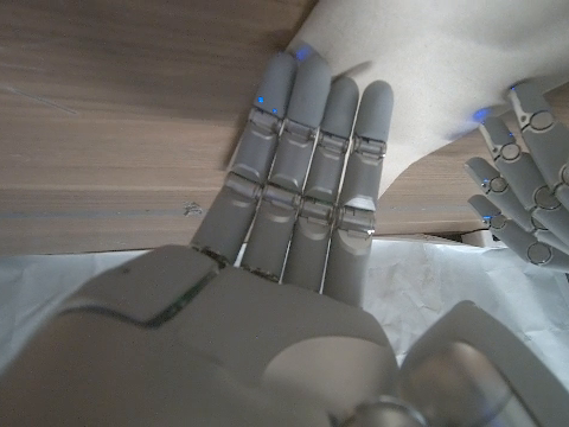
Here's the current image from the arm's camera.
The direct distance between the paper at (434, 71) and the surface at (485, 109) works out to 5.5 centimetres.
Relative to the camera, the paper at (434, 71) sits at a depth of 12.8 centimetres.
The camera sees the surface at (485, 109) at a depth of 15.2 centimetres.
